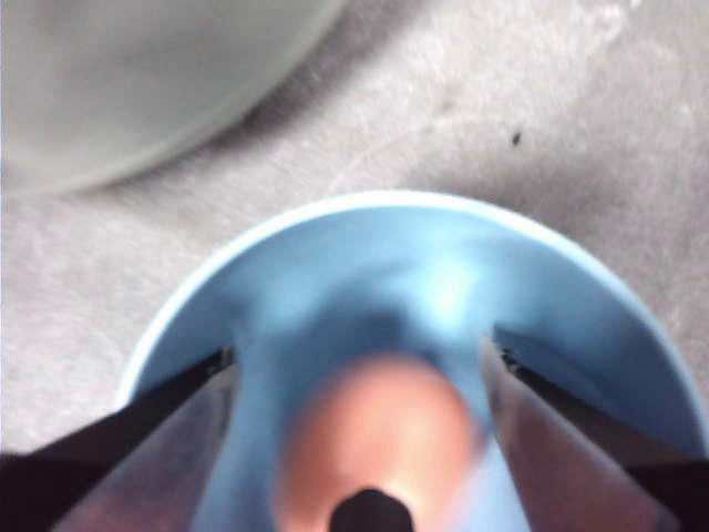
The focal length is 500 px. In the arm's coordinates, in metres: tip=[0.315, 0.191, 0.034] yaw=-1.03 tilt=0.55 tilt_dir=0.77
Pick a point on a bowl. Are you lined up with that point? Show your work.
Bowl: at (443, 255)
Spot straight below the gripper: (362, 360)
Offset right in the picture ≈ 0.022 m
Offset up in the picture ≈ 0.027 m
Picture right, in the arm's axes = (cos(yaw), sin(yaw)) = (cos(-1.03), sin(-1.03)) = (0.515, -0.857)
Picture up, in the arm's axes = (-sin(yaw), cos(yaw)) = (0.857, 0.515)
Move = offset right × picture right + offset up × picture up = 0.022 × (0.515, -0.857) + 0.027 × (0.857, 0.515) = (0.034, -0.005) m
Goal = tip + move = (0.315, 0.191) + (0.034, -0.005) = (0.349, 0.186) m
Length of the move = √(0.034² + (-0.005)²) = 0.034 m
Lined up (within 0.02 m)? 0.034 ≥ 0.02, so no
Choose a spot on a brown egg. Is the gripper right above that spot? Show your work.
Brown egg: at (382, 442)
Spot straight below the gripper: (362, 360)
Offset right in the picture ≈ 0.007 m
Offset up in the picture ≈ -0.018 m
Picture right, in the arm's axes = (cos(yaw), sin(yaw)) = (cos(-1.03), sin(-1.03)) = (0.515, -0.857)
Picture up, in the arm's axes = (-sin(yaw), cos(yaw)) = (0.857, 0.515)
Move = offset right × picture right + offset up × picture up = 0.007 × (0.515, -0.857) + (-0.018) × (0.857, 0.515) = (-0.012, -0.015) m
Goal = tip + move = (0.315, 0.191) + (-0.012, -0.015) = (0.303, 0.176) m
Length of the move = √((-0.012)² + (-0.015)²) = 0.019 m
Lined up (within 0.02 m)? 0.019 < 0.02, so yes
